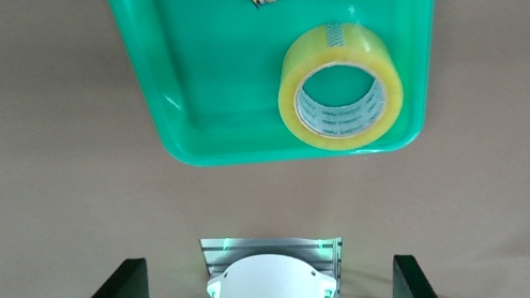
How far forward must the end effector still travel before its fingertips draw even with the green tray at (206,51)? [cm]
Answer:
about 23.9 cm
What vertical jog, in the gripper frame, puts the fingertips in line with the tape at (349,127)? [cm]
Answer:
2.2 cm up
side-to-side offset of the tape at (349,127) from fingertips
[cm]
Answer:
5.9 cm right
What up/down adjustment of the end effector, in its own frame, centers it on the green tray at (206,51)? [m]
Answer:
0.094 m up
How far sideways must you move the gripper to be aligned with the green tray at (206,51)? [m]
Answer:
0.078 m left
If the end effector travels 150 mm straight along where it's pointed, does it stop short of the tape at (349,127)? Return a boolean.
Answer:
true
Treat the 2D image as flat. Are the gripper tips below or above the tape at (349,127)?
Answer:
below
